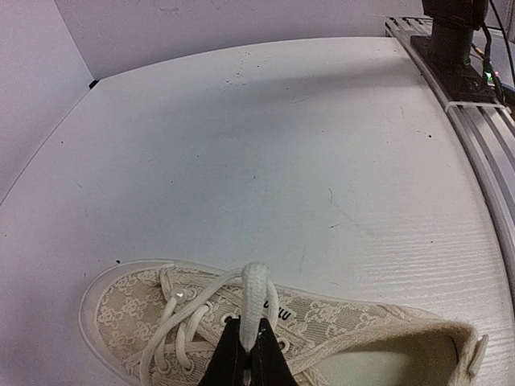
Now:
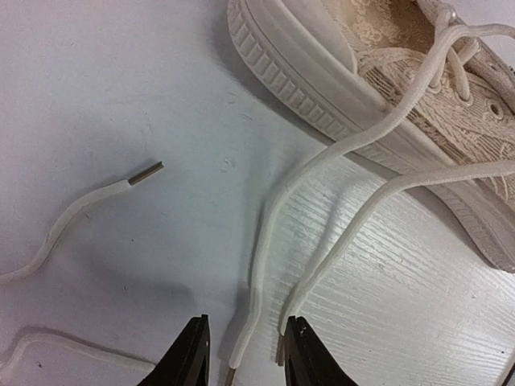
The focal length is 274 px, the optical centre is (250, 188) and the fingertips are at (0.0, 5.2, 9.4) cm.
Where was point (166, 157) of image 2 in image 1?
out of view
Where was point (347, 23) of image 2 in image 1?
[119, 341]
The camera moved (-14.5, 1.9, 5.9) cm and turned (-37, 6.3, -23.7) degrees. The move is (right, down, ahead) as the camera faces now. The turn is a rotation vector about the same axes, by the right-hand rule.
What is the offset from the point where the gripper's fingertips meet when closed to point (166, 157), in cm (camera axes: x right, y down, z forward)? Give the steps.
In image 1: out of view, so can't triangulate
Depth ≈ 12.5 cm
Right of the camera ≈ -4.0 cm
Down from the camera ≈ -1.5 cm
From the fingertips = (right, down, depth) - fingertips = (-4.0, -1.5, 12.5) - (0.0, 5.2, 9.4) = (-4.0, -6.7, 3.1) cm
Between the fingers? no
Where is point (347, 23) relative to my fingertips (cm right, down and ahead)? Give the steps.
In image 1: (119, 341)
Lens distortion: too large to triangulate
Depth ≈ 8.6 cm
Right of the camera ≈ 3.6 cm
Down from the camera ≈ -6.2 cm
From the fingertips = (right, down, depth) - fingertips = (3.6, -6.2, 8.6) - (0.0, 5.2, 9.4) = (3.6, -11.4, -0.8) cm
Between the fingers? no
